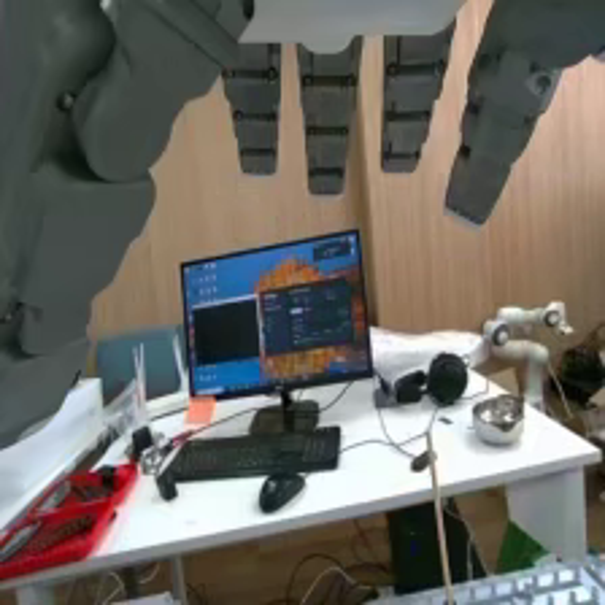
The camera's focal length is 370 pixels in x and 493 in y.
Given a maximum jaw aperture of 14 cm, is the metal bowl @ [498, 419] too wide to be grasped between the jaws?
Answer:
no
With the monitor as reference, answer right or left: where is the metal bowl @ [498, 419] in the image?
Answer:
right
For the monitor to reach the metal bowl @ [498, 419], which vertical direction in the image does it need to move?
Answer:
down
